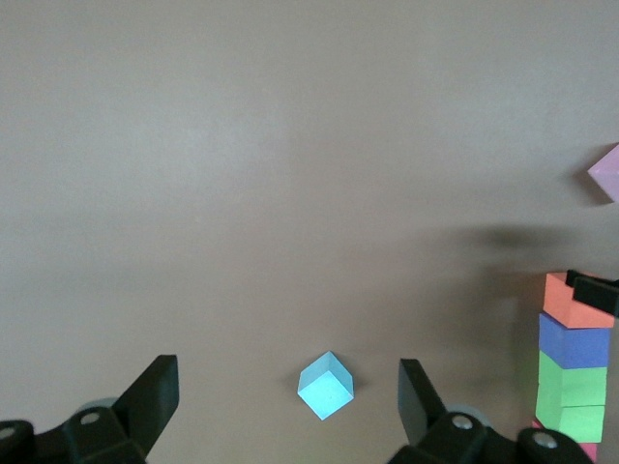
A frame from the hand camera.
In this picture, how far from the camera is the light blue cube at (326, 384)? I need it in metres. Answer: 0.548 metres.
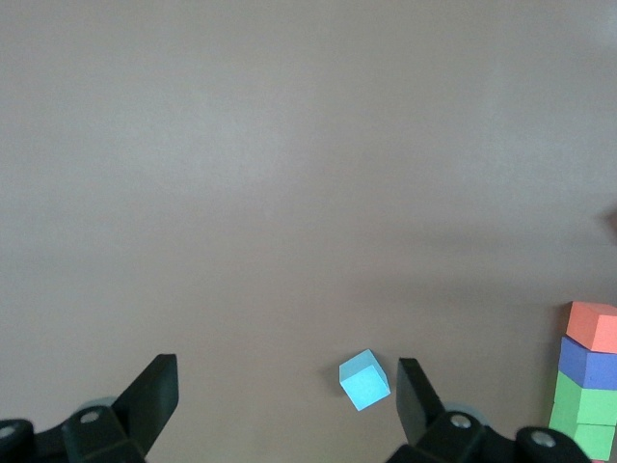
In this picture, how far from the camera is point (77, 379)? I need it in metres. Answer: 0.684 metres.
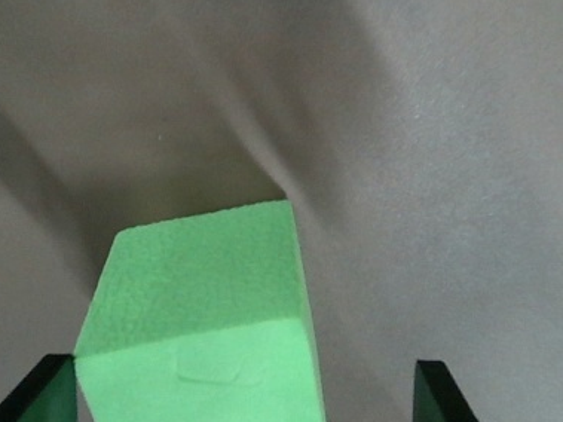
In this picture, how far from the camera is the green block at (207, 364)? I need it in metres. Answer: 0.147 metres.
